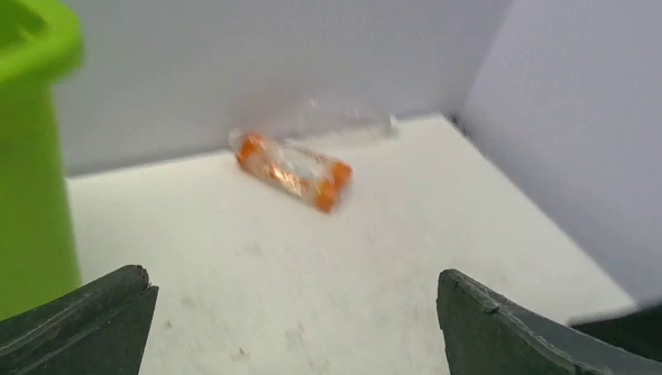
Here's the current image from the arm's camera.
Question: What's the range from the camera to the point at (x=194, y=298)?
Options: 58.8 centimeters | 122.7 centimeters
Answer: 58.8 centimeters

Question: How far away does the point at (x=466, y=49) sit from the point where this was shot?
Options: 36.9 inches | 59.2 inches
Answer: 36.9 inches

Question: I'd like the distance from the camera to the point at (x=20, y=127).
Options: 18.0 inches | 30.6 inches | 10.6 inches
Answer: 10.6 inches

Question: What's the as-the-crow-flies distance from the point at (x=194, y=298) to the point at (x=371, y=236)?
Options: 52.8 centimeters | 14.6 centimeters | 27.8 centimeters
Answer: 27.8 centimeters

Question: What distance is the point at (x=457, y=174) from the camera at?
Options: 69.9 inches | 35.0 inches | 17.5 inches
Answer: 35.0 inches

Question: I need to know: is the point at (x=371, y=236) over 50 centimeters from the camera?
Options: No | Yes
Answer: Yes

